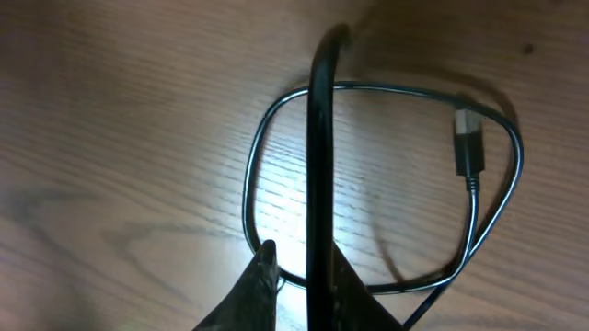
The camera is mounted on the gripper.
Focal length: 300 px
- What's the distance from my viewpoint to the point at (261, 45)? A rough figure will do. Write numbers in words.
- One hundred sixty millimetres
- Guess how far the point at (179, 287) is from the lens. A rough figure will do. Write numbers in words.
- Two hundred nineteen millimetres
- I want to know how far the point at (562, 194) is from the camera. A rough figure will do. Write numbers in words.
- One hundred fifty-three millimetres
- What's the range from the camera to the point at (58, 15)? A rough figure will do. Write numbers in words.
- One hundred seventy-seven millimetres
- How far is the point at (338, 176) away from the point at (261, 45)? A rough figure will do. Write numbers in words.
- Eighty-four millimetres
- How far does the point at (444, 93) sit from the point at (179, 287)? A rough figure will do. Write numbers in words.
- Two hundred sixteen millimetres
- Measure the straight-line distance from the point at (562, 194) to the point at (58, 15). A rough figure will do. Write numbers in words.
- Two hundred ninety-nine millimetres
